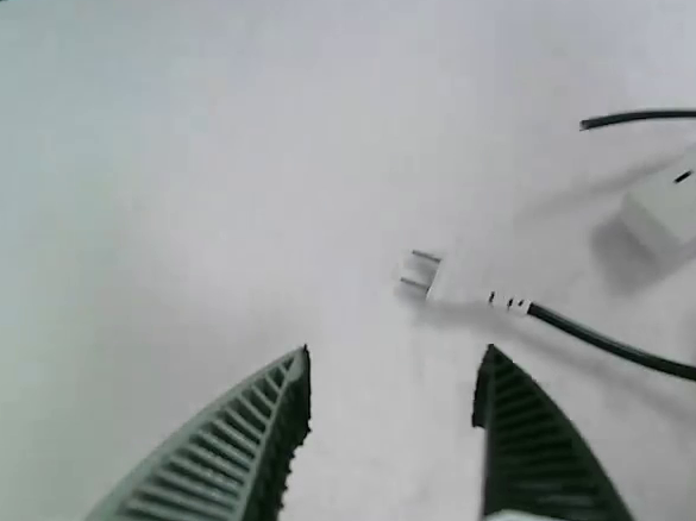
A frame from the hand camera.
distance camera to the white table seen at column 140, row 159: 22.7 centimeters
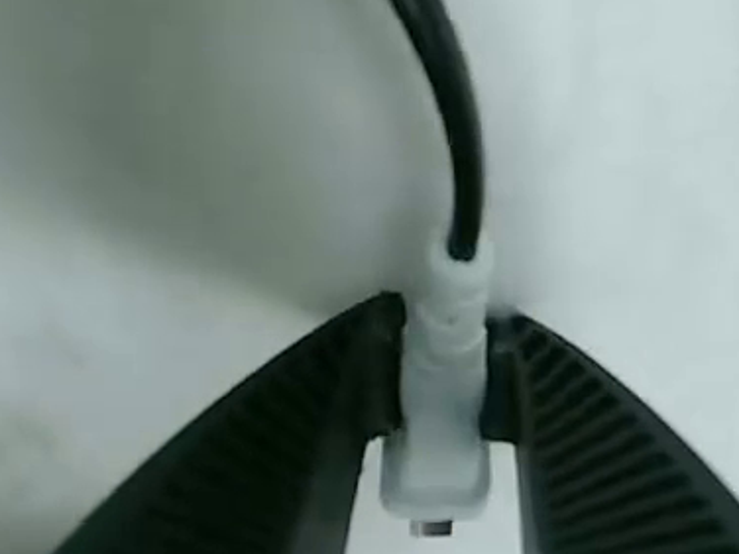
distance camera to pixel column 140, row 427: 15.8 centimeters
